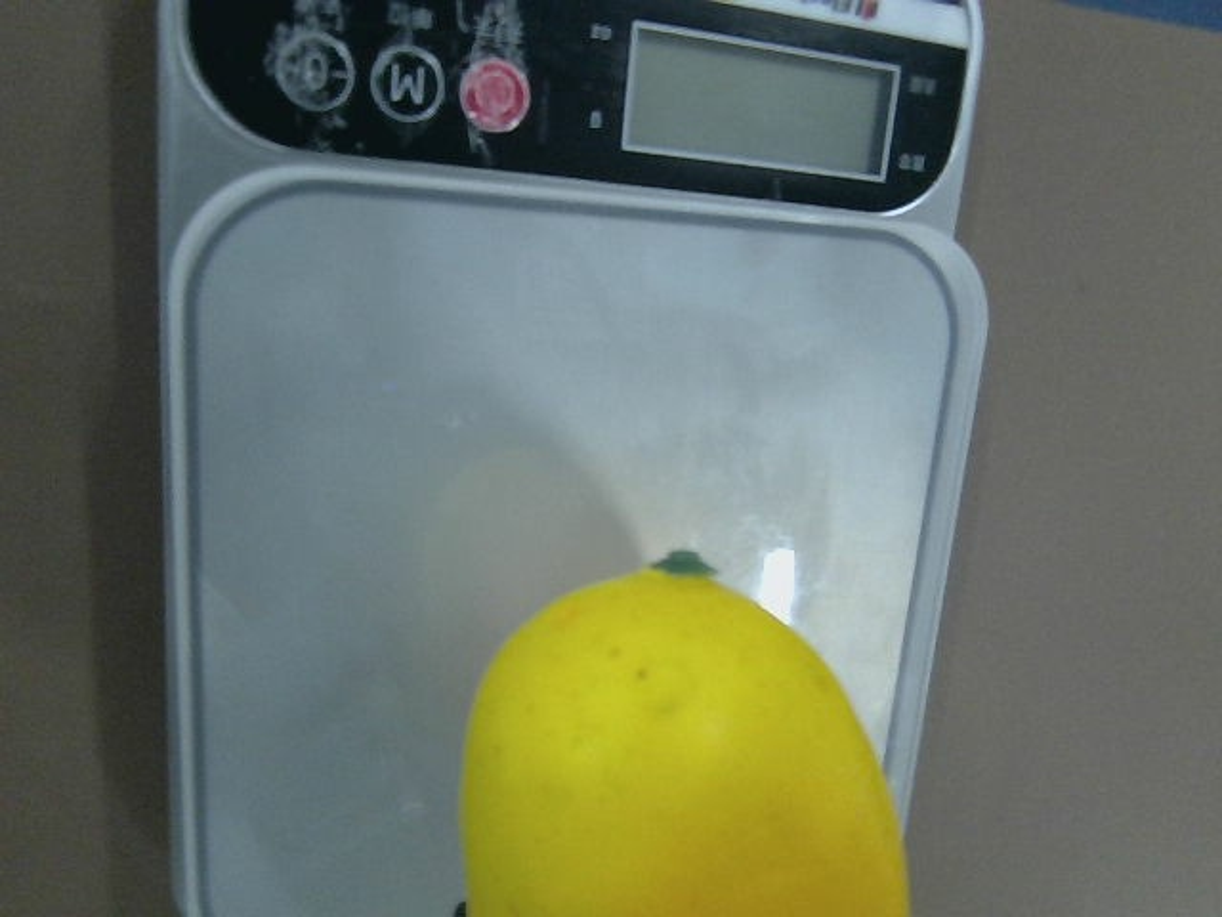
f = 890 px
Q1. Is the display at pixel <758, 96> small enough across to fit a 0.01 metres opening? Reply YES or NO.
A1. NO

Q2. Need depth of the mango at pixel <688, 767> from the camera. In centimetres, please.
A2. ~11.9 centimetres

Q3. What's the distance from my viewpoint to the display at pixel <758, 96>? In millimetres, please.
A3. ~158 millimetres

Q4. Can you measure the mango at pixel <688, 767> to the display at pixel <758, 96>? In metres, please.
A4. ~0.115 metres

